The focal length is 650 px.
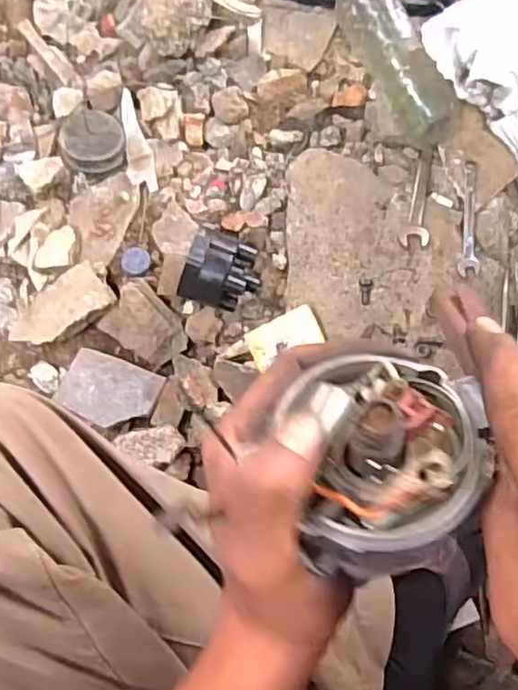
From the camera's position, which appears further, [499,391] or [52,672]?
[52,672]

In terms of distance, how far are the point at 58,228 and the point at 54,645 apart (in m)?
0.498

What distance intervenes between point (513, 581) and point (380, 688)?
290 mm

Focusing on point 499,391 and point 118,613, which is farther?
point 118,613

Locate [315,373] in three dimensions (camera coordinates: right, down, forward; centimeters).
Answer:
(2.1, 1.1, 23.3)

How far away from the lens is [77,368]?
0.665 meters

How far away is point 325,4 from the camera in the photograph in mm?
718

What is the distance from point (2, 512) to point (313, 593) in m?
0.154

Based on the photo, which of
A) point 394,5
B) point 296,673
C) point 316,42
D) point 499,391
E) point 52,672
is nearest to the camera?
point 499,391

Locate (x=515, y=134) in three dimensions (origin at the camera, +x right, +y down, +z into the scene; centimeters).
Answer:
(24.7, -20.0, 62.8)

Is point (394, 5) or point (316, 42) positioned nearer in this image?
point (394, 5)

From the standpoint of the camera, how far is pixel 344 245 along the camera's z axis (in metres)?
0.657

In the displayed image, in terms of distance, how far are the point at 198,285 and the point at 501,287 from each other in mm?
295

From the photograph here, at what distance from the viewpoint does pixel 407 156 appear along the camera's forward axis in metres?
0.689

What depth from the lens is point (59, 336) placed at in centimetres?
66.6

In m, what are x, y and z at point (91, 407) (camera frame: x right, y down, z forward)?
(-0.164, 0.063, 0.648)

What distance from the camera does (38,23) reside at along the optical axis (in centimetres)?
76.6

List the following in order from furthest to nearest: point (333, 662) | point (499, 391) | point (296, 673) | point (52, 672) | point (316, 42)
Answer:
point (316, 42)
point (333, 662)
point (52, 672)
point (296, 673)
point (499, 391)

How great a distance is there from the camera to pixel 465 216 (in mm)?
650

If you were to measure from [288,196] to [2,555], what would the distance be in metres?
0.504

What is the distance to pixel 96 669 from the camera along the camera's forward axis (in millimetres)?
297

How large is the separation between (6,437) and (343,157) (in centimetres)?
50.5

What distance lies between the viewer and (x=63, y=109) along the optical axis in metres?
0.737
